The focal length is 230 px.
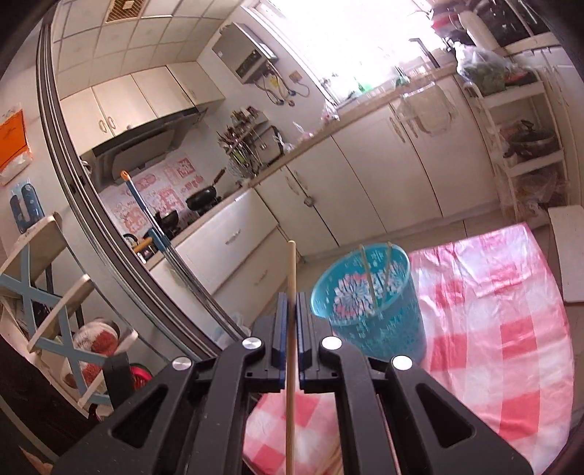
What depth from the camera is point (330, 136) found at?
1.102 meters

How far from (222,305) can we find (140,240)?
881mm

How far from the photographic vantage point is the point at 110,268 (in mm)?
409

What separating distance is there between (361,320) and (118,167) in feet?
5.924

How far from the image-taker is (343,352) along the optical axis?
7.3 cm

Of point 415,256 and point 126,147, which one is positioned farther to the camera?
point 126,147

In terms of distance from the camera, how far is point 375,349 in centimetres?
22.5

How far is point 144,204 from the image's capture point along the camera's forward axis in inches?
23.22

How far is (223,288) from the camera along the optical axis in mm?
1271

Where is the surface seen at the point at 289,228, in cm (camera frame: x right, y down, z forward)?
(-1.6, -11.4, 166.9)

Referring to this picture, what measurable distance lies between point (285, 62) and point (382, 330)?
6.267ft

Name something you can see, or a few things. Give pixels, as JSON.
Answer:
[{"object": "single wooden chopstick", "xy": [291, 285]}]

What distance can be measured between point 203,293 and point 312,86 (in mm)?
1604

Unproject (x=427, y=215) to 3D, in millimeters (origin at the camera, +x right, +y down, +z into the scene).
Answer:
(755, -163, 1082)

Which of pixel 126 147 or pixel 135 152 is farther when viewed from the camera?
pixel 135 152

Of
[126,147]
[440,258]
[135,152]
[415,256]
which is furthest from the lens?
[135,152]

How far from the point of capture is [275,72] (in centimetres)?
137.5

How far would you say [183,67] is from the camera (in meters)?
1.474
